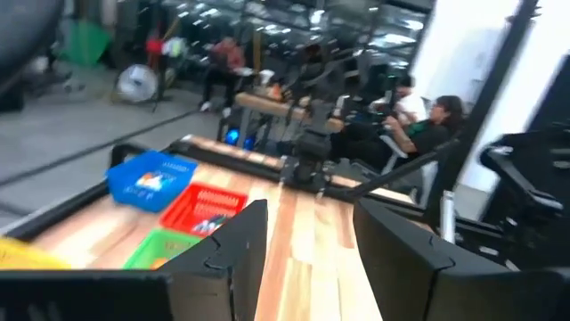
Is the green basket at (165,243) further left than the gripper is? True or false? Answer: True.
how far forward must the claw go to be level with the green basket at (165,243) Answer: Approx. 0.24 meters.
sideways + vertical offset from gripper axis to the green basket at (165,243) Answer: Left 0.18 meters; down 0.18 meters.
